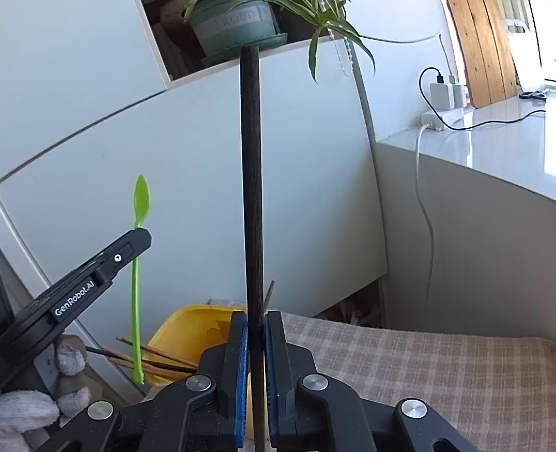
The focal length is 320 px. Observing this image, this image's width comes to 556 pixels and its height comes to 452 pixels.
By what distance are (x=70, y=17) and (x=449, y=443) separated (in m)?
0.537

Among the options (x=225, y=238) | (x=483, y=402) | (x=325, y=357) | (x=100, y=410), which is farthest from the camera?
(x=225, y=238)

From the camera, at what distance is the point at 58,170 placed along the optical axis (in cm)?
37.8

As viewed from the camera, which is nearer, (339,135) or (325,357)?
(325,357)

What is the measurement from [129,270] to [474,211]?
1.784ft

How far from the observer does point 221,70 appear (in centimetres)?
42.9

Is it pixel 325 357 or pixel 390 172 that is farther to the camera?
pixel 390 172

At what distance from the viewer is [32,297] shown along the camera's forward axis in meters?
0.417

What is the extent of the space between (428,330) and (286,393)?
655 millimetres

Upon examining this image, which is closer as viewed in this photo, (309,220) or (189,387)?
(189,387)

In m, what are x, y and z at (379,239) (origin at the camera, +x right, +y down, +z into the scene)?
(0.223, 0.028, 0.675)

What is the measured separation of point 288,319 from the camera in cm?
49.6

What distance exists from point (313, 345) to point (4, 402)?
1.307ft

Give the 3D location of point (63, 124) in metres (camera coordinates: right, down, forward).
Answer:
(-0.298, -0.146, 0.359)

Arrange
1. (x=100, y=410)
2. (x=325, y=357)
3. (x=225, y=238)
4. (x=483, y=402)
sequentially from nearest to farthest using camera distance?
(x=100, y=410) → (x=483, y=402) → (x=325, y=357) → (x=225, y=238)

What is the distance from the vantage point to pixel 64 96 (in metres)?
0.346

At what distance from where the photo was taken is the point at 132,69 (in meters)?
0.375

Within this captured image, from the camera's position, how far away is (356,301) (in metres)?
0.809

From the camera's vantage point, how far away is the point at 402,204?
1.861 ft

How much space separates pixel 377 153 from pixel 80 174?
511 millimetres

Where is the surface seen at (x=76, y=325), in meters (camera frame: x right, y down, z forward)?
(-0.356, 0.175, 0.466)

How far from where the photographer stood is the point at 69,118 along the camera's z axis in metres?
0.360

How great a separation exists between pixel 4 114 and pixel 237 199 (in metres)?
0.401
